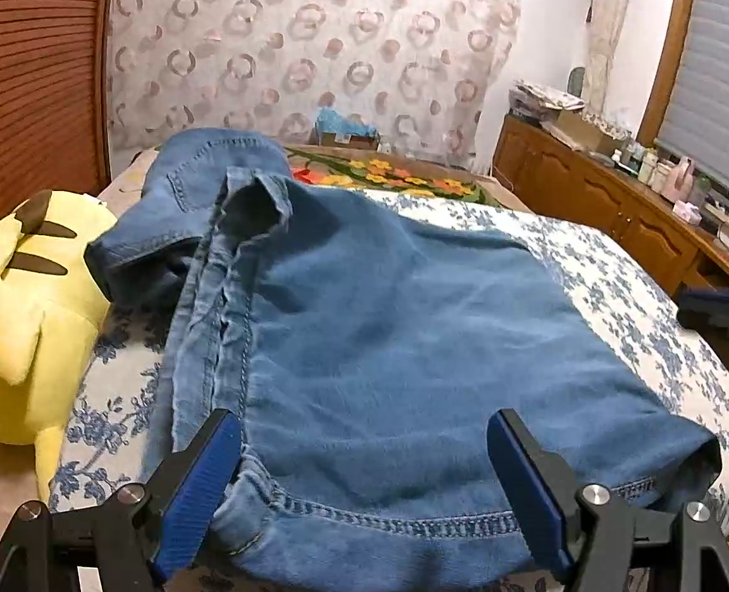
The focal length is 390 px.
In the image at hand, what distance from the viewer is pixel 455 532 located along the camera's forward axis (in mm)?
135

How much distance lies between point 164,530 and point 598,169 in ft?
6.233

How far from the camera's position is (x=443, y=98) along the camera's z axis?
6.399 feet

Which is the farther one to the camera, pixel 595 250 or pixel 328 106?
pixel 328 106

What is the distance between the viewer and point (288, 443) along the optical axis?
150mm

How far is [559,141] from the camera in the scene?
1.726 meters

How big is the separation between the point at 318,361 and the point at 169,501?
0.426 ft

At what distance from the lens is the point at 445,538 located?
0.432 ft

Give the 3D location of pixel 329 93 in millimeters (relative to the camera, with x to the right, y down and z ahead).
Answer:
(-180, -1058, 1850)

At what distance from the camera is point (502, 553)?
0.425 ft

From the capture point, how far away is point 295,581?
104 mm

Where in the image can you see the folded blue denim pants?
[386, 335]

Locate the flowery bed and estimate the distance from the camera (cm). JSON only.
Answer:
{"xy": [626, 297], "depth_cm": 41.4}

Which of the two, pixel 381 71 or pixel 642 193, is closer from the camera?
pixel 642 193

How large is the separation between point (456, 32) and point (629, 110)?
102.8 centimetres

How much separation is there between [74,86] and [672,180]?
7.215 feet

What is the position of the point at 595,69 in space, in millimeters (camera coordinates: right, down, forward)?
(1283, -1286, 1647)

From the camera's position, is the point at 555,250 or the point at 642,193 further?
the point at 642,193

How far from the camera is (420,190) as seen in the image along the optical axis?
1.256 meters
